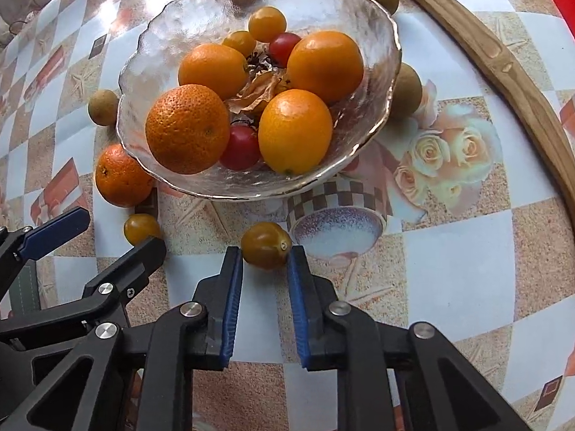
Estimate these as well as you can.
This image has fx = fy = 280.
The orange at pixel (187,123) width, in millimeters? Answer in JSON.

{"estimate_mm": 34}

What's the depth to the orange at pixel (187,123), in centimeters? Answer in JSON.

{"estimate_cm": 9.9}

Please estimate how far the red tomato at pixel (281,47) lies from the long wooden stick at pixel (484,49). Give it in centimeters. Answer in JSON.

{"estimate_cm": 11.7}

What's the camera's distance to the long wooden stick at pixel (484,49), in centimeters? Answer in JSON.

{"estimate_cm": 10.6}

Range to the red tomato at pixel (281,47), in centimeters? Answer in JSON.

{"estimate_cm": 12.9}

